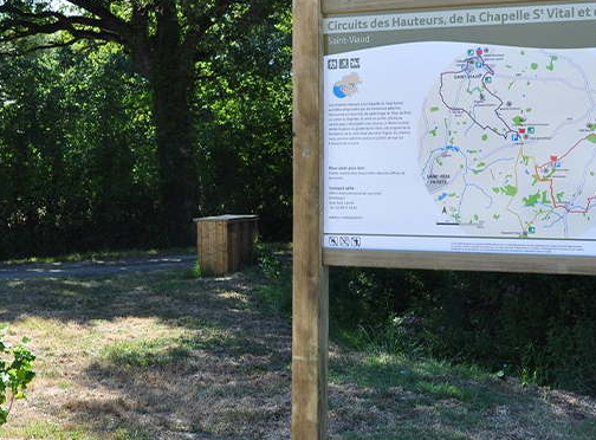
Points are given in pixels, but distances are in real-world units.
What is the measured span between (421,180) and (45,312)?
24.7 ft

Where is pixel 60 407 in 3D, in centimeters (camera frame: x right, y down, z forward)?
(-160, 127, 649)

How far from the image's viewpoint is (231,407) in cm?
669

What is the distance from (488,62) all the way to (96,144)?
17.3 m

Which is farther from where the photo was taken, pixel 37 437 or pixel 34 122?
pixel 34 122

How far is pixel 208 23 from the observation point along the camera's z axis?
67.6 feet

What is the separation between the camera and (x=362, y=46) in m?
4.39

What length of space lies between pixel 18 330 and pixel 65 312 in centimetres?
133

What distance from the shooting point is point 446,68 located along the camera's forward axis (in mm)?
4320

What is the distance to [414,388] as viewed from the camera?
24.1 feet

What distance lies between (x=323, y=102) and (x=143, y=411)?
3049 millimetres

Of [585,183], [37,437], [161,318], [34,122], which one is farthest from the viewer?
[34,122]

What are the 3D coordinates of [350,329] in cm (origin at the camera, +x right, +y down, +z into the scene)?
(54, 115, 1034)

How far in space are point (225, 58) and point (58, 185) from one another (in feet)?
16.5

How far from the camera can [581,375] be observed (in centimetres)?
846

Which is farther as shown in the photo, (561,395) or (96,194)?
(96,194)

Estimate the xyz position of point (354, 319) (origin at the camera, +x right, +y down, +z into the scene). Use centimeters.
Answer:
(61, 111, 1088)

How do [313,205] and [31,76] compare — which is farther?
[31,76]

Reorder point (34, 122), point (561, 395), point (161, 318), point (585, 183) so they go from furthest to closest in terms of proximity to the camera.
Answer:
point (34, 122) → point (161, 318) → point (561, 395) → point (585, 183)

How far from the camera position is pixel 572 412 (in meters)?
7.21

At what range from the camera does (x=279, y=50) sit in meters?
22.2

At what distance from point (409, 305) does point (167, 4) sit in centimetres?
1137

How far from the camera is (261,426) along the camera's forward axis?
6252mm
